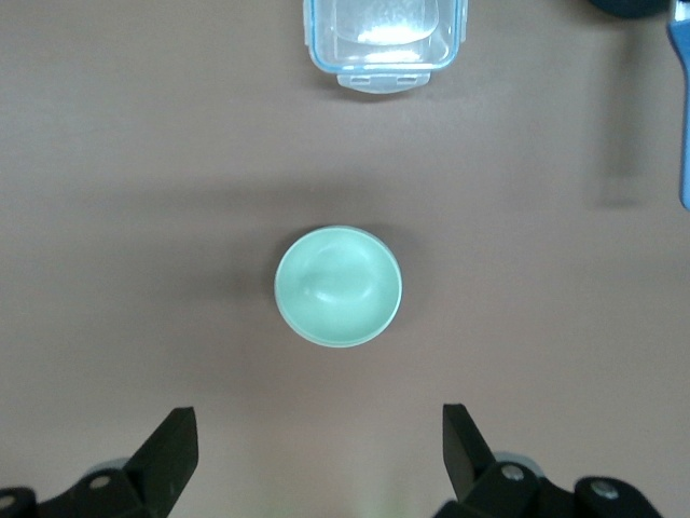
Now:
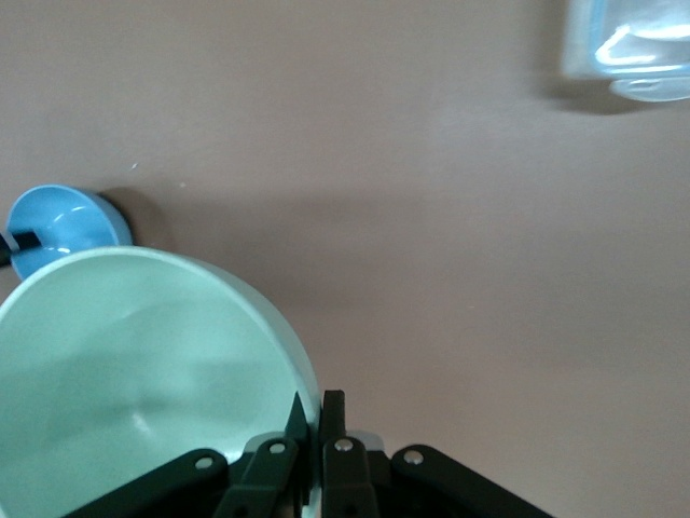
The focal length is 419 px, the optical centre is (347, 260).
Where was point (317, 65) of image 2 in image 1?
[112, 58]
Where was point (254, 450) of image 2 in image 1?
on the gripper
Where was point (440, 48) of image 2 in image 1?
[220, 43]
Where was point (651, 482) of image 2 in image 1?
[440, 412]
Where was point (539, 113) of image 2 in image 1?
[311, 102]
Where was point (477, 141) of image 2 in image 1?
[262, 127]
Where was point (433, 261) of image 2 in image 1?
[239, 235]
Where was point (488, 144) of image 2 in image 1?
[272, 129]
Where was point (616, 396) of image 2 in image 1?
[405, 343]
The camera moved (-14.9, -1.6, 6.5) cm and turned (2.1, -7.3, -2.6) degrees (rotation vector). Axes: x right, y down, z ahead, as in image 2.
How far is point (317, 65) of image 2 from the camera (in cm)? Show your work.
Match in image 1: (112, 58)
Lens distortion: small
With the camera's turn undone = (112, 58) rotated by (-2.1, 7.3, 2.6) degrees = (189, 79)
Shift in x = 189 - 317 = -128 px
Pixels from centre = 189 - 347 = -158 px
Depth = (focal length · move right - pixels from centre · move ahead) / shift = (419 · (-14.9) - (-158) · 6.5) / (-128) = (-6243.1 - (-1027)) / (-128) = -5216.1 / (-128) = 40.8 cm
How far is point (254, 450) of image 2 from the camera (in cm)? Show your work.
Match in image 1: it moves with the camera, so can't triangulate
Estimated depth ≈ 12.0 cm
